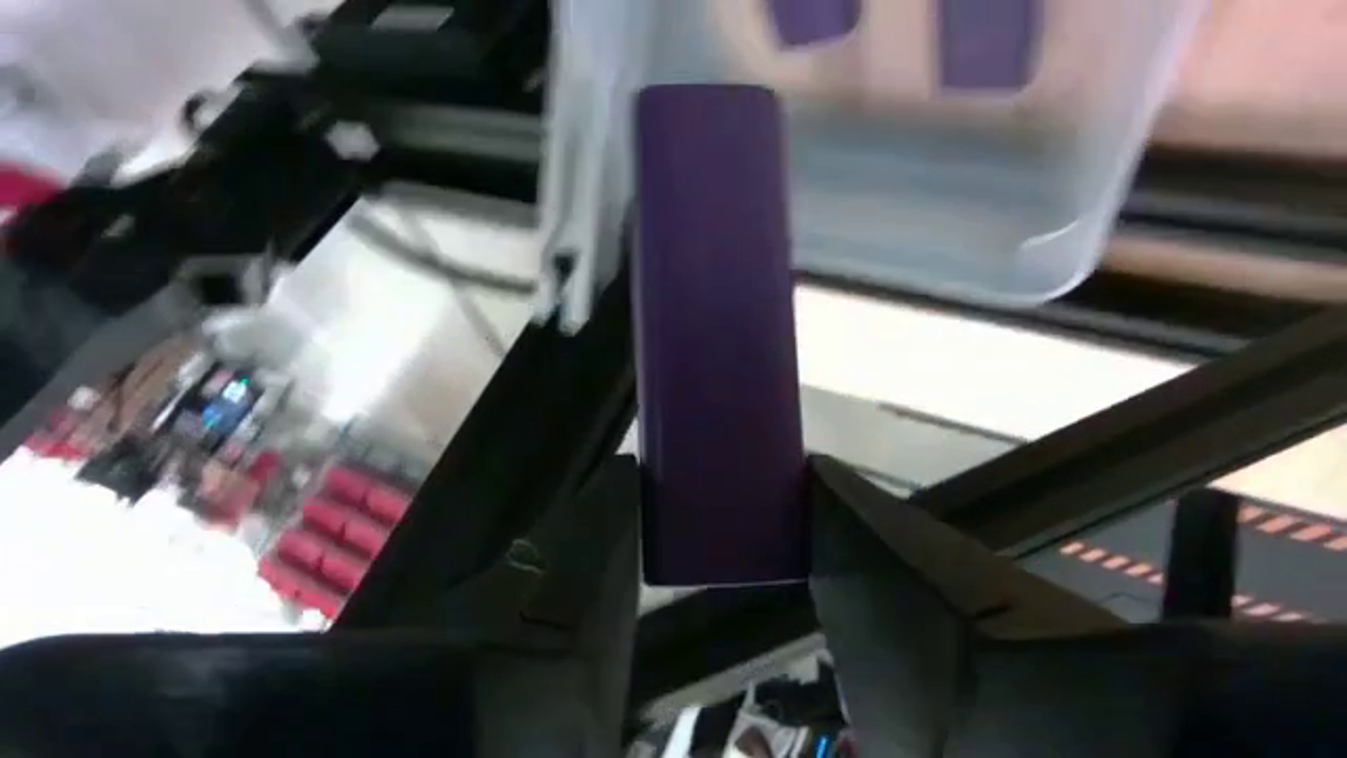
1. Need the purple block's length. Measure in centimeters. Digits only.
8
